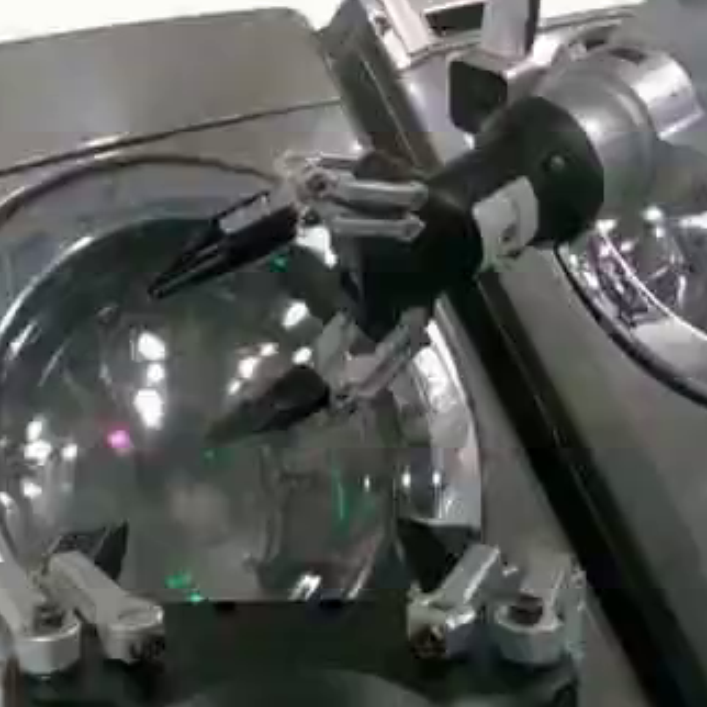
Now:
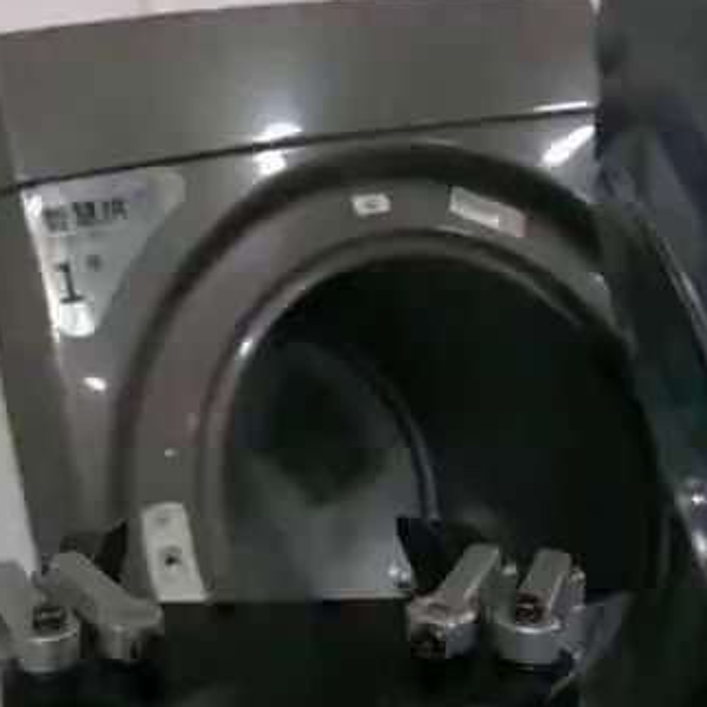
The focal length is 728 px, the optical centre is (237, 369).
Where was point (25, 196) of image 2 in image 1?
out of view
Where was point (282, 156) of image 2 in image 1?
[8, 182]
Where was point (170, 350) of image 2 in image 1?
out of view
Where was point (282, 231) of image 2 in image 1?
[14, 250]
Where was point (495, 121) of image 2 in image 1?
[218, 127]
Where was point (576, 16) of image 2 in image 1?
[289, 29]
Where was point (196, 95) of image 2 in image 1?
out of view
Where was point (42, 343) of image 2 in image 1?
out of view
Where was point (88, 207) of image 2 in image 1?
out of view
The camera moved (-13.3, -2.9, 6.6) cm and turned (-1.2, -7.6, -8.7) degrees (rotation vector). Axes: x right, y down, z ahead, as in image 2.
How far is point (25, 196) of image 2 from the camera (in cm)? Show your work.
In image 1: out of view, so can't triangulate
Depth ≈ 58.0 cm
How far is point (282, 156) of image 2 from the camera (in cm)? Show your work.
In image 1: (8, 182)
Lens distortion: small
With the camera's turn undone = (8, 182) rotated by (1.2, 7.6, 8.7) degrees = (140, 147)
Shift in x = 140 − 282 = -142 px
Pixels from centre = 140 − 237 = -97 px
Depth = (focal length × move right − pixels from centre × move ahead) / shift = (728 × (-13.3) − (-97) × 6.6) / (-142) = (-9682.4 − (-640.2)) / (-142) = -9042.2 / (-142) = 63.7 cm
